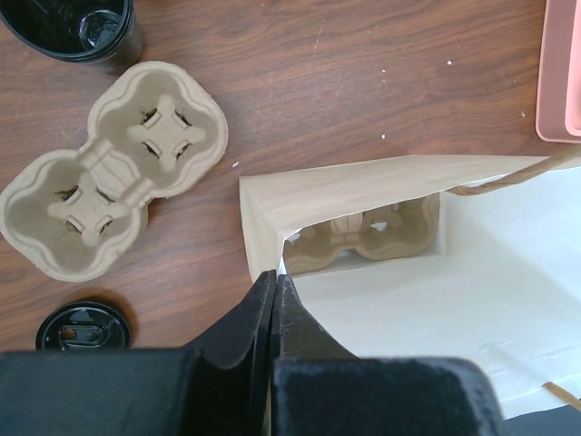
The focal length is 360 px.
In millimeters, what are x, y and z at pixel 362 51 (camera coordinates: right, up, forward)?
(74, 190, 393)

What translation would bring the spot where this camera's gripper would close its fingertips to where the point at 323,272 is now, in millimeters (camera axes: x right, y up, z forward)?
(38, -33, 244)

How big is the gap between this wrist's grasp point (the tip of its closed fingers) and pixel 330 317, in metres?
0.208

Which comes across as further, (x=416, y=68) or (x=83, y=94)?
(x=416, y=68)

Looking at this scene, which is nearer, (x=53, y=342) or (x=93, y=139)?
(x=93, y=139)

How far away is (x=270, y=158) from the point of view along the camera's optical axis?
396 millimetres

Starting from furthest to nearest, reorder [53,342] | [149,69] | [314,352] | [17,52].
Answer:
1. [53,342]
2. [17,52]
3. [149,69]
4. [314,352]

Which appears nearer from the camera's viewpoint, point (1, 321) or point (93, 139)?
point (93, 139)

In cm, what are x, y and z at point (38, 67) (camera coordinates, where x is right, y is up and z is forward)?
(-25.1, 14.9, 34.1)

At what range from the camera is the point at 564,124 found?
41.4 centimetres

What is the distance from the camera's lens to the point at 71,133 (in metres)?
0.355

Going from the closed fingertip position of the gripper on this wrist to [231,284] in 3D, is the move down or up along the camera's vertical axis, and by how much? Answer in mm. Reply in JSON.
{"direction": "down", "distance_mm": 50}

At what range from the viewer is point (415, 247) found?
39.2 centimetres

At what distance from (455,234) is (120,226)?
33.8 centimetres

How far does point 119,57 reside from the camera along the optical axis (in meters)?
0.297

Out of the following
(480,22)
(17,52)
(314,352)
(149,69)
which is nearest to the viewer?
(314,352)

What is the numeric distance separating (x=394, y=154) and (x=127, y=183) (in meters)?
0.291

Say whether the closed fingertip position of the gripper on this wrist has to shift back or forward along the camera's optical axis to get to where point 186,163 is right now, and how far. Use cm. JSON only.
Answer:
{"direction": "forward", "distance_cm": 17.3}

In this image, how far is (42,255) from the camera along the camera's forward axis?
0.306 metres

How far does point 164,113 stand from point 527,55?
0.432 metres

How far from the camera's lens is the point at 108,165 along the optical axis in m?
0.306

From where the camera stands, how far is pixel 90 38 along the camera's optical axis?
0.336m

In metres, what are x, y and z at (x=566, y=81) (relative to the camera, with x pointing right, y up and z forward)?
(0.313, 0.162, 0.407)

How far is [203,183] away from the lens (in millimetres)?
387

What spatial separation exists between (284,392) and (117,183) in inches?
12.70

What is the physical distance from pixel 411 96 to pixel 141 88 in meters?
0.292

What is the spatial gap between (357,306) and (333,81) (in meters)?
0.245
